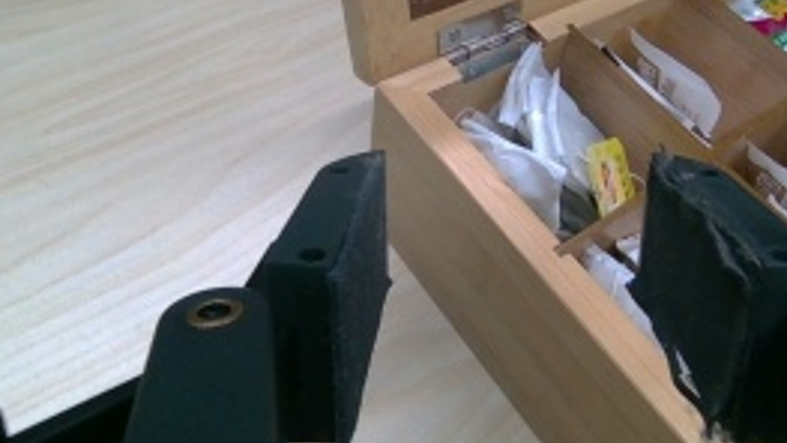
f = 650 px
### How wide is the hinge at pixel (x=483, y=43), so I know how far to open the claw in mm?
20mm

